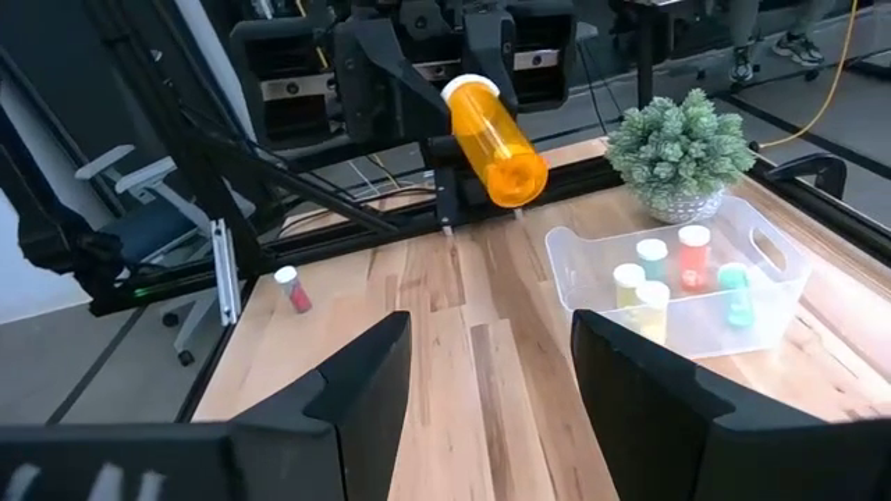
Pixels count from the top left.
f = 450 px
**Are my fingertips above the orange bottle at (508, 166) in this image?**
No.

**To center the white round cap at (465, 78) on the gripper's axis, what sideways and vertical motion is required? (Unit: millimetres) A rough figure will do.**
To center the white round cap at (465, 78) on the tool axis, the gripper moves 6 mm to the left and 56 mm up.

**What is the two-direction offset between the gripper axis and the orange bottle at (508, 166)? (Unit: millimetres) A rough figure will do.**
The alignment correction needed for the orange bottle at (508, 166) in the gripper's frame is 8 mm to the right and 27 mm up.

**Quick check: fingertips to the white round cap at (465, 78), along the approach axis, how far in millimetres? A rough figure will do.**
Around 109 mm to go.

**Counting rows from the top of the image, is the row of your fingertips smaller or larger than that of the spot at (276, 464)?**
The row number is smaller for the fingertips.

